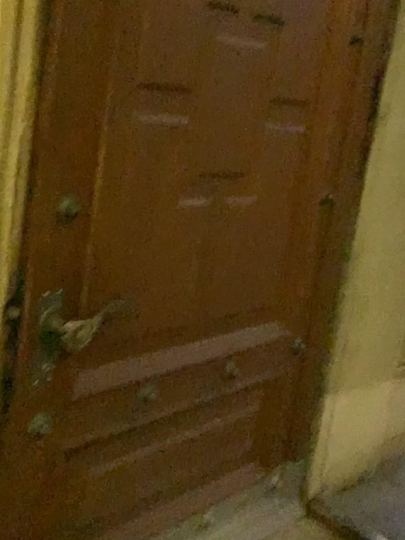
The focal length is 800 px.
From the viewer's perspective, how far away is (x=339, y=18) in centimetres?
241

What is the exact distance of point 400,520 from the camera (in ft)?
9.97

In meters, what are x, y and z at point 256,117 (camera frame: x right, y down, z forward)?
(0.15, -0.43, 2.24)

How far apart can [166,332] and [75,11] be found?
910 mm

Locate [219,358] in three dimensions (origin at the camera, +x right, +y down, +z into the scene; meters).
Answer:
(0.05, 0.26, 2.42)

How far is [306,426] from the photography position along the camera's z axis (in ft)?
9.61

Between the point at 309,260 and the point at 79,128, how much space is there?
115 centimetres

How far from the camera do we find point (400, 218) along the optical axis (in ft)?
9.73

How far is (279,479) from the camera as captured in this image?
2.90 m

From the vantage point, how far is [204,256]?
223 cm

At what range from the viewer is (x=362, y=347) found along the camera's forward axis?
10.0 feet

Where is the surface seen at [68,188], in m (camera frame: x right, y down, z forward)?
(-0.30, -0.18, 1.78)

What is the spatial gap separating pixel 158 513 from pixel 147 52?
1.34 metres

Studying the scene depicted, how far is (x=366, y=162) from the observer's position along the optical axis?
108 inches

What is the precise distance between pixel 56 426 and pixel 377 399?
66.1 inches

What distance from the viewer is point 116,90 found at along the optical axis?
180 centimetres
